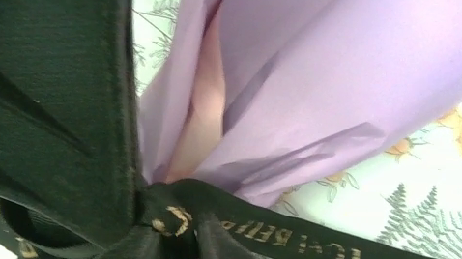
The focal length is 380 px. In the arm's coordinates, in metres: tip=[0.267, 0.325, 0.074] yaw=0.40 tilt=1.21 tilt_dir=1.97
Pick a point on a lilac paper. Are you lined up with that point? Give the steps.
Lilac paper: at (355, 39)
Going straight down, the gripper lands at: (180, 216)
Gap right in the picture ≈ 0.071 m
Gap up in the picture ≈ 0.071 m
Picture right, in the arm's axes = (cos(yaw), sin(yaw)) = (cos(0.40), sin(0.40)) = (0.921, 0.389)
Picture up, in the arm's axes = (-sin(yaw), cos(yaw)) = (-0.389, 0.921)
Move = gap right · picture right + gap up · picture up = 0.071 · (0.921, 0.389) + 0.071 · (-0.389, 0.921) = (0.038, 0.093) m
New position = tip + move = (0.267, 0.325) + (0.038, 0.093) = (0.305, 0.418) m
Distance to move = √(0.038² + 0.093²) = 0.100 m
Lined up (within 0.02 m)? 0.100 ≥ 0.02, so no
